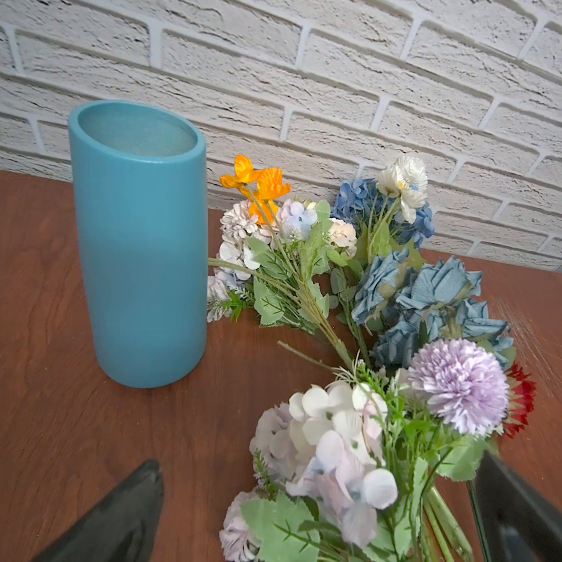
[request] 3 in forward along the gripper axis — would that still leave it short of the teal vase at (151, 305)?
a. No b. Yes
[reply] b. Yes
[request] Which way is the teal vase from the gripper, left or right?
a. right b. left
[reply] b. left
